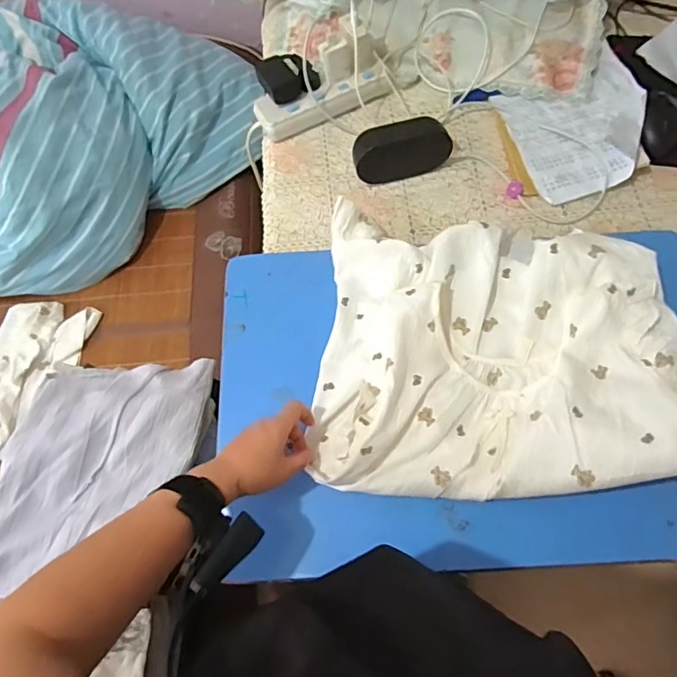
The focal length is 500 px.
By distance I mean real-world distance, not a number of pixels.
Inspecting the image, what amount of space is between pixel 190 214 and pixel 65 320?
1.136 feet

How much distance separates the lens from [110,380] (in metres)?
0.701

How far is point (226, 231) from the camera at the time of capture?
112.6cm

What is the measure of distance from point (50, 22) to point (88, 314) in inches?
25.42

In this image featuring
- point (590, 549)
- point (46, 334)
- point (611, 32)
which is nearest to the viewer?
point (590, 549)

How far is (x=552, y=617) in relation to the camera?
116.8 cm

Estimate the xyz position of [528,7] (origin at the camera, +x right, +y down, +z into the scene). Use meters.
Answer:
(0.301, -0.524, 0.786)

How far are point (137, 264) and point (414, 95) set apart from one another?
68.1 cm

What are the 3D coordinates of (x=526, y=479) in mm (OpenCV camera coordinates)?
(191, 143, 500)

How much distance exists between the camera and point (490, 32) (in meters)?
0.780

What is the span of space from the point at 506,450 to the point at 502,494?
47 millimetres

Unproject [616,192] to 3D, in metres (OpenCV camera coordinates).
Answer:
(0.398, -0.209, 0.704)

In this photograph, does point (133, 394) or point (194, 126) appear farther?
point (194, 126)

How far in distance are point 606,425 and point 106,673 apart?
1.908 ft

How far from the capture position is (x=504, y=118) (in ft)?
2.474

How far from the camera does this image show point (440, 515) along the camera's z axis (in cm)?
54.2

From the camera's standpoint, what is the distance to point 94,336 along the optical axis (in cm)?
105.3

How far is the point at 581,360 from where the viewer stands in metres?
0.572

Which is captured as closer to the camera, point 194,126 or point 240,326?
point 240,326

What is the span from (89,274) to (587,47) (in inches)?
39.69

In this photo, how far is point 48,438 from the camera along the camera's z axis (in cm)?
64.3

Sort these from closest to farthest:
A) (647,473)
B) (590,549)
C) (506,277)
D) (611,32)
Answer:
(647,473) → (590,549) → (506,277) → (611,32)

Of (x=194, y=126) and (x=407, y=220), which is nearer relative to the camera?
(x=407, y=220)
